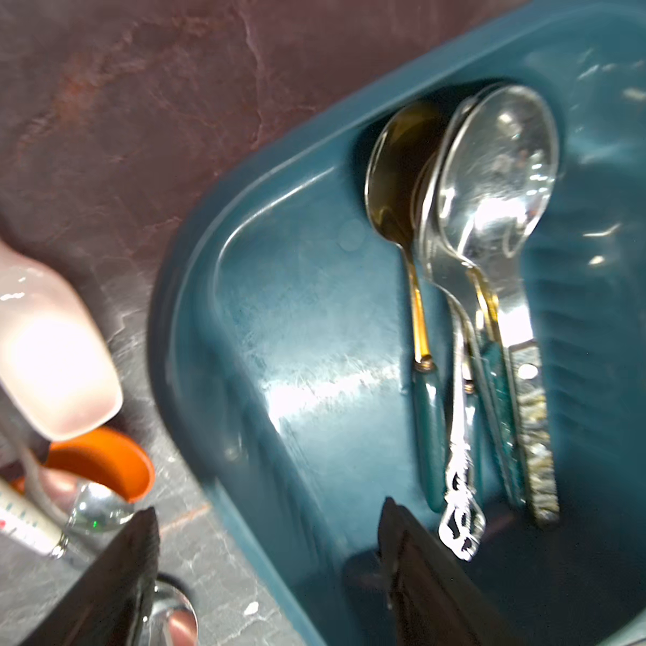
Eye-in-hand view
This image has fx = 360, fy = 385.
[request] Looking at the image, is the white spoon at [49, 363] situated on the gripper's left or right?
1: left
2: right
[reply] 1
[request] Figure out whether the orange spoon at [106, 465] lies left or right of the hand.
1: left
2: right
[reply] 1
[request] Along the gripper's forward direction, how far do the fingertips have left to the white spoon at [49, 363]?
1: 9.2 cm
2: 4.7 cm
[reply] 2
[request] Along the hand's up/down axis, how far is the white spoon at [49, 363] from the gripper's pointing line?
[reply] up by 1.7 cm
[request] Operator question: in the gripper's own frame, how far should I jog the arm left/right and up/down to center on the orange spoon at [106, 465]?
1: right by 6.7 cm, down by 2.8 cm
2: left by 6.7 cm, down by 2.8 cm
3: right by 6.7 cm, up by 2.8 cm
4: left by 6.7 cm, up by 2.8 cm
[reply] 2
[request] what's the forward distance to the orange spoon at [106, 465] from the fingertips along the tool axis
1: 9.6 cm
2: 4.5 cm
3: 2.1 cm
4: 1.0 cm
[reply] 2
